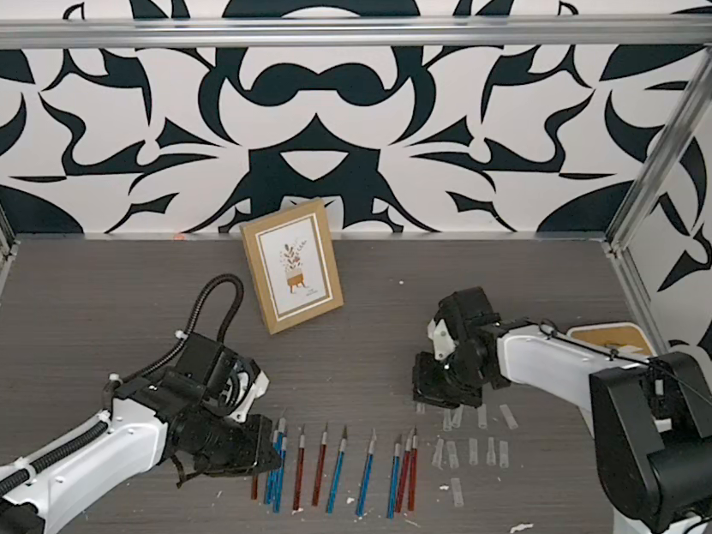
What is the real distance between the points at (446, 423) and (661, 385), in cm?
41.7
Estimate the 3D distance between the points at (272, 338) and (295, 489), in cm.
26.2
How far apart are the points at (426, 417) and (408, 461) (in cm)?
8.2
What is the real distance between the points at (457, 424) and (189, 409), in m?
0.492
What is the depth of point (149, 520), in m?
0.893
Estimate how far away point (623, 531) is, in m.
0.587
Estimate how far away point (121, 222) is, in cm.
124.6
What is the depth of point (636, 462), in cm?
53.0
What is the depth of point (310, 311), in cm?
109.4
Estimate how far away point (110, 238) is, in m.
1.257
